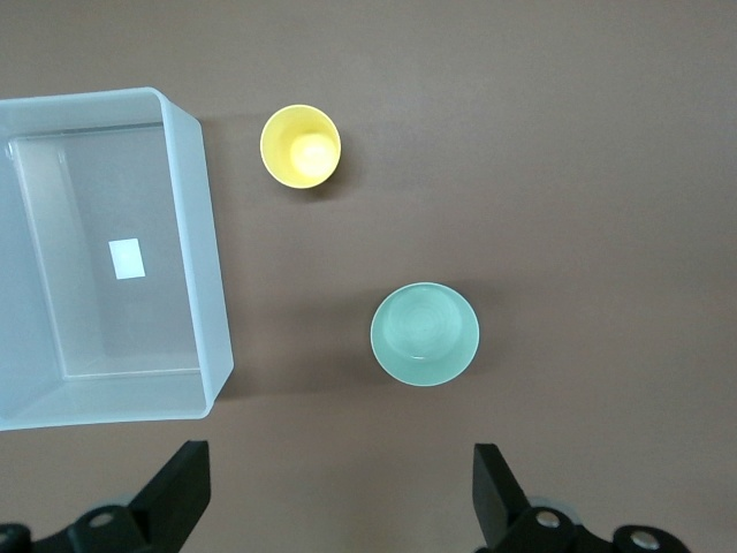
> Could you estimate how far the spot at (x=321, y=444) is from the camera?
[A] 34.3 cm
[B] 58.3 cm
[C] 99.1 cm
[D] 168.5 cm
B
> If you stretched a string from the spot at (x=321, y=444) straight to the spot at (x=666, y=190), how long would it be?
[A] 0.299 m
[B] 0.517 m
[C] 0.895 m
B
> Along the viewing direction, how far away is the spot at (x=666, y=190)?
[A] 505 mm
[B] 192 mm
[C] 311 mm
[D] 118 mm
A
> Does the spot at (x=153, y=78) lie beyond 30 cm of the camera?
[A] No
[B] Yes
B
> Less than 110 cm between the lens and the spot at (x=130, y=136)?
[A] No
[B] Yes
B
